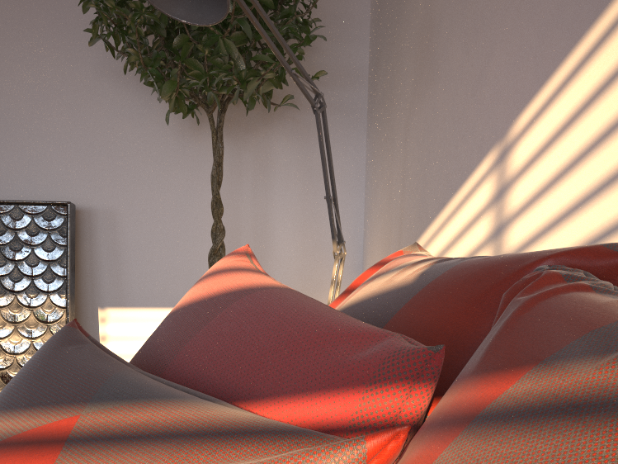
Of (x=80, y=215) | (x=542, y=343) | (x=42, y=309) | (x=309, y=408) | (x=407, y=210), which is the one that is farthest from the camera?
(x=80, y=215)

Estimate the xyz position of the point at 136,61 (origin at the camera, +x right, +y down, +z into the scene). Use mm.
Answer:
(-550, -543, 2423)

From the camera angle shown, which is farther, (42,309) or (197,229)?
(197,229)

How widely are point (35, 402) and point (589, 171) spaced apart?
0.78 metres

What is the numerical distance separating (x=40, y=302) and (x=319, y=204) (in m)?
1.08

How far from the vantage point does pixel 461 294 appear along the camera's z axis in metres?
0.81

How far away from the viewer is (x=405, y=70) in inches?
87.2

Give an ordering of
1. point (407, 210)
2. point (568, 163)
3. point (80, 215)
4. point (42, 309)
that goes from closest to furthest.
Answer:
point (568, 163) → point (407, 210) → point (42, 309) → point (80, 215)

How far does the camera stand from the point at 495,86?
1429 mm

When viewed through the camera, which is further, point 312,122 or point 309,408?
point 312,122

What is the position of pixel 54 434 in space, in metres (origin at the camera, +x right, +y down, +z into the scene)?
(-0.23, 0.19, 0.67)

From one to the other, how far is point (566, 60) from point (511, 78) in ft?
0.76

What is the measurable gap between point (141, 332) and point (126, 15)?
3.99 ft

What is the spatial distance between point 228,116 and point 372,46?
60 centimetres

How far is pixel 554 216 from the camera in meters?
1.14

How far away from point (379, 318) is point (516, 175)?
1.70ft

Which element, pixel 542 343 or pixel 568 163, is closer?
pixel 542 343

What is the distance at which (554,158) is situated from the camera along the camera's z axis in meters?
1.15

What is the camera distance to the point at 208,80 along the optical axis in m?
2.25

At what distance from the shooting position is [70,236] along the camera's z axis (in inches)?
102

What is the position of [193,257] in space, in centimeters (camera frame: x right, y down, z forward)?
(-44, 10, 283)

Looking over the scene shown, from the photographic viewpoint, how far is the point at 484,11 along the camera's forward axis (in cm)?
151

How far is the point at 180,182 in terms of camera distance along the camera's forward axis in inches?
111
